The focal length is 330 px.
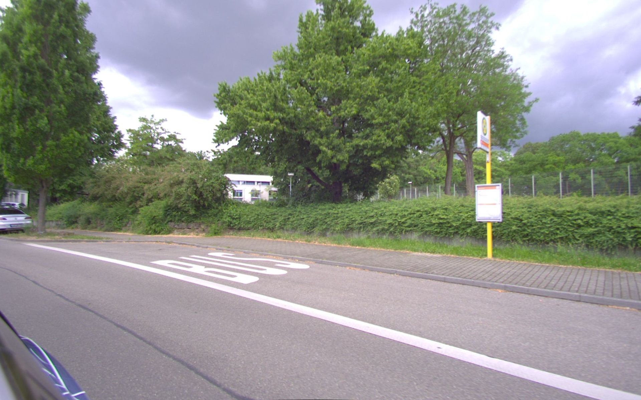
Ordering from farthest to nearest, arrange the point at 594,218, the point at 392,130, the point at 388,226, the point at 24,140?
the point at 24,140 → the point at 392,130 → the point at 388,226 → the point at 594,218

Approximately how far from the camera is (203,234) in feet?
49.2

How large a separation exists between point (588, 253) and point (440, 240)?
3546 mm

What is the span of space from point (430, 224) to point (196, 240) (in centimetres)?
884

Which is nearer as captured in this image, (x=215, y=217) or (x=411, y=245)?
(x=411, y=245)

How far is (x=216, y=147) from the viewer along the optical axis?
18.4 metres

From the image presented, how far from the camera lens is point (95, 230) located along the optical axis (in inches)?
737

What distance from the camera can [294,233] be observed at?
14.0m

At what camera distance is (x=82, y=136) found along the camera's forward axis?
15726 millimetres

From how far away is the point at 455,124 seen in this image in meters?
18.9

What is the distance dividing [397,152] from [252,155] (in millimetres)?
6790

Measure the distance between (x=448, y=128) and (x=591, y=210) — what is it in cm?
1240

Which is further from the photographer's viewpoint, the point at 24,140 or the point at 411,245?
the point at 24,140

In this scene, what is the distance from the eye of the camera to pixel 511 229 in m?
8.77

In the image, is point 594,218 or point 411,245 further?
point 411,245

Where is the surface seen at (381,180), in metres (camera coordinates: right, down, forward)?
(2.95, -0.79, 14.97)

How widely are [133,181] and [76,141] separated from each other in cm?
292

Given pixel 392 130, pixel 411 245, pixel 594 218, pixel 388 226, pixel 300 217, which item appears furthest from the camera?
pixel 300 217

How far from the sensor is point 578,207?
813 centimetres

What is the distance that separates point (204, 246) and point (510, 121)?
56.6ft

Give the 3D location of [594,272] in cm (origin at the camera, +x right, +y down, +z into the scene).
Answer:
(537, 137, 641)

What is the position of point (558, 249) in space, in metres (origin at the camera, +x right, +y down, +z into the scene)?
(5.79, 1.18, 7.94)

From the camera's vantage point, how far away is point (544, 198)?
9.27 m
